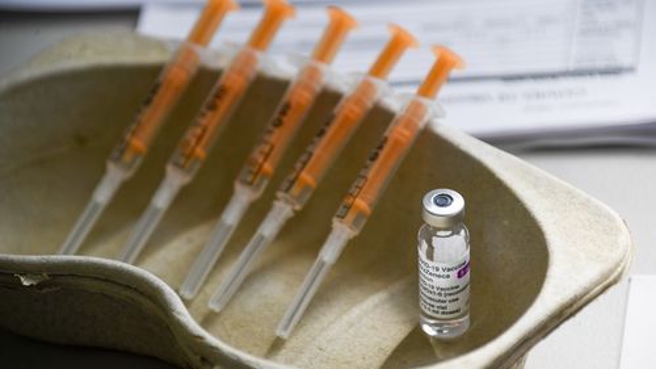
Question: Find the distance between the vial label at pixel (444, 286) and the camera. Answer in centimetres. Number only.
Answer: 52.2

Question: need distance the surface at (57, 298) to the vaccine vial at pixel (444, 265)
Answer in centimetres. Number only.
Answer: 12.5

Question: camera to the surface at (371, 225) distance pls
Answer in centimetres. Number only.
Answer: 57.6

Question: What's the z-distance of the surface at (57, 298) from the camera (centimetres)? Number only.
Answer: 53.8

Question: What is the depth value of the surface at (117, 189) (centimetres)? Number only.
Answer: 61.1

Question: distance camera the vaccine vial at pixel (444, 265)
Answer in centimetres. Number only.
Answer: 51.8

